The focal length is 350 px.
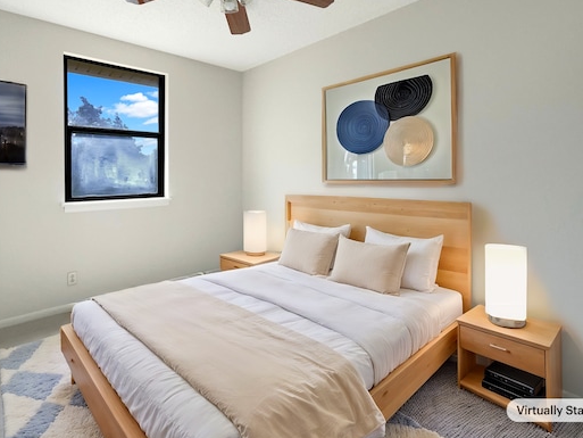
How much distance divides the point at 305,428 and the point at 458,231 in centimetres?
182

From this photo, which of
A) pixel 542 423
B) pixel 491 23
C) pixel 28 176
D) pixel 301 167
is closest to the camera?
pixel 542 423

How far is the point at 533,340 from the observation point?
1.89 metres

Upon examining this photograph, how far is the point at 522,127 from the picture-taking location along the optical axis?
2.23 m

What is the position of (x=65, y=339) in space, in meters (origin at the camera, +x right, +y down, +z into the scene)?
(-1.37, 0.73, 2.04)

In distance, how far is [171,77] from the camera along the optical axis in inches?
145

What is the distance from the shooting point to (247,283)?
8.23ft

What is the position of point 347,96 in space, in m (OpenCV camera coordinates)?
(0.50, -1.11, 3.13)

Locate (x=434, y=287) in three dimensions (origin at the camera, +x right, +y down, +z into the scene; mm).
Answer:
(998, 476, 2493)

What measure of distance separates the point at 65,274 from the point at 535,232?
372cm

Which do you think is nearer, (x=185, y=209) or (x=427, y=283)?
(x=427, y=283)

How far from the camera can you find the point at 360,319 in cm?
193

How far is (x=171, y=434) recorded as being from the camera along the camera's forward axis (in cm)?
115

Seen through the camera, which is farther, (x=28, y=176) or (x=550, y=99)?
(x=28, y=176)

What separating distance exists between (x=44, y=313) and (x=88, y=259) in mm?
572

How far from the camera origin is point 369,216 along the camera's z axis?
301 cm

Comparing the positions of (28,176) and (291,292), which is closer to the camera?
(291,292)

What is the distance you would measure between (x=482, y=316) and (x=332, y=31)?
103 inches

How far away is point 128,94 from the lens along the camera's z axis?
138 inches

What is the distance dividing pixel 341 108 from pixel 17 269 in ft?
10.4

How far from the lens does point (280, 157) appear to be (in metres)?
3.88

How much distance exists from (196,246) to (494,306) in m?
3.02

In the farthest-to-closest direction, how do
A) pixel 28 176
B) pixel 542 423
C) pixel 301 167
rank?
1. pixel 301 167
2. pixel 28 176
3. pixel 542 423
